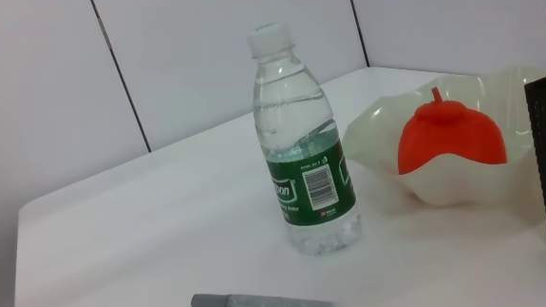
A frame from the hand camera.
For the bottle, is its width over 13 centimeters? Return a boolean. Answer: false
need distance the bottle at pixel 298,137 to the fruit plate at pixel 450,180
Answer in a sentence. Answer: Between the bottle at pixel 298,137 and the fruit plate at pixel 450,180, the distance is 11.3 centimeters.
Need the bottle's length. Answer in a sentence. Answer: The real-world length of the bottle comes to approximately 17.7 centimeters.
